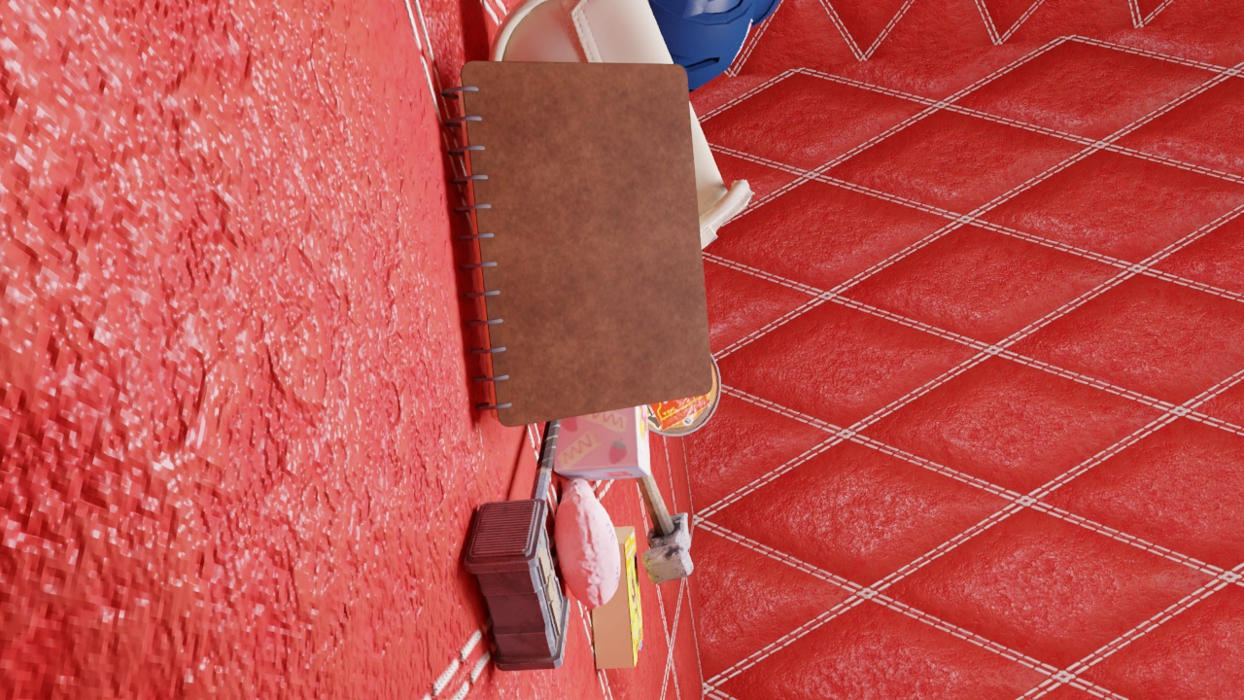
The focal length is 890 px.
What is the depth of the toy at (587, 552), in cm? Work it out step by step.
Endpoints: (575, 478), (598, 606)
True span ≈ 11.4 cm
Span in the image = √((598 − 575)² + (606 − 478)²) = 130 px
Depth = focal length × true span / span in the image = 890 × 11.4 / 130 = 78.0 cm
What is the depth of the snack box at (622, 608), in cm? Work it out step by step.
Endpoints: (615, 527), (624, 667)
True span ≈ 14.9 cm
Span in the image = √((624 − 615)² + (667 − 527)²) = 140 px
Depth = focal length × true span / span in the image = 890 × 14.9 / 140 = 94.7 cm
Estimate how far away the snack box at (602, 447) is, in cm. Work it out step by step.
Endpoints: (557, 442), (649, 442)
True span ≈ 8.5 cm
Span in the image = 649 − 557 = 92 px
Depth = focal length × true span / span in the image = 890 × 8.5 / 92 = 82.2 cm
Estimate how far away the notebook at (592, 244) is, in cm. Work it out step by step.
Endpoints: (559, 62), (592, 414)
True span ≈ 23.2 cm
Span in the image = √((592 − 559)² + (414 − 62)²) = 354 px
Depth = focal length × true span / span in the image = 890 × 23.2 / 354 = 58.3 cm
